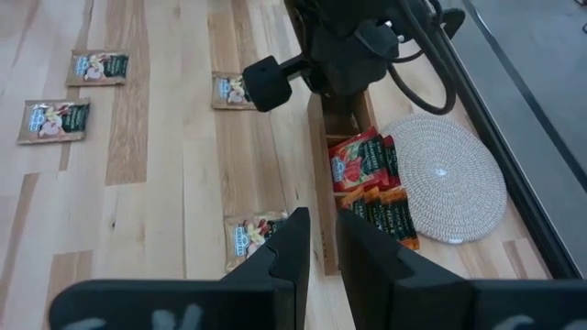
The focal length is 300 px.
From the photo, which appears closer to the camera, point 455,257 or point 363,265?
point 363,265

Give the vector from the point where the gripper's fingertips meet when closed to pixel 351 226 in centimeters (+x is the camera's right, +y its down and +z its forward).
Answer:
(0.6, -0.1, -2.2)

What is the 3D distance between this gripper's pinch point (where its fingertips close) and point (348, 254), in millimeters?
23

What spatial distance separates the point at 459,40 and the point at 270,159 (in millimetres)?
2242

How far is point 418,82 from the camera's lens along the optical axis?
50.1 cm

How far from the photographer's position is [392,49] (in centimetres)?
23.3

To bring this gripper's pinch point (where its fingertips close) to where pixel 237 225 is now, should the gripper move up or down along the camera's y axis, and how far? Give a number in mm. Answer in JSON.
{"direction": "down", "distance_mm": 50}

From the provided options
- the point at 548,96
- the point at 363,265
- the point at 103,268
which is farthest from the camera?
the point at 548,96

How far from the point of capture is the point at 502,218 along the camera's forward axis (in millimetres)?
406

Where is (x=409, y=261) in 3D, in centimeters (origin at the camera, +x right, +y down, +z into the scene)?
(2.6, 2.1, 6.6)

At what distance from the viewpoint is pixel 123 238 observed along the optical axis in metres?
0.327

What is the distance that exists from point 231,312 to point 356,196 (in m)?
0.298

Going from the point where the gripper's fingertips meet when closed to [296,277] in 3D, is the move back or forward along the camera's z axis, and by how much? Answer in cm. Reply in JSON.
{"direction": "back", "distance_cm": 4.7}

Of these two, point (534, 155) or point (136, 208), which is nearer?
point (136, 208)

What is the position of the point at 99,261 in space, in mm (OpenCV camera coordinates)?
(-207, 100, 313)

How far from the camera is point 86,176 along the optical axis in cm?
35.1

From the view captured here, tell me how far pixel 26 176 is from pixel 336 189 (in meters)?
0.359

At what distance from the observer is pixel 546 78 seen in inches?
80.15

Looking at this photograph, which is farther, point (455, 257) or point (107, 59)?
point (107, 59)

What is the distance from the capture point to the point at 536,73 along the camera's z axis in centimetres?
204.6

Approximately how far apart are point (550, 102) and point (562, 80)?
28.2 cm

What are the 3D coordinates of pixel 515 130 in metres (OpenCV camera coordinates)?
(1.326, -0.221, 1.776)

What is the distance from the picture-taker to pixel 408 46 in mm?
541

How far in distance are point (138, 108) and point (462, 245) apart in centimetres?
46.5

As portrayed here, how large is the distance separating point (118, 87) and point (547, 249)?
0.616m

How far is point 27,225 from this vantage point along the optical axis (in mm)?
318

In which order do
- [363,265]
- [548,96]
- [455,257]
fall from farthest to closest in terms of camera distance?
[548,96] → [455,257] → [363,265]
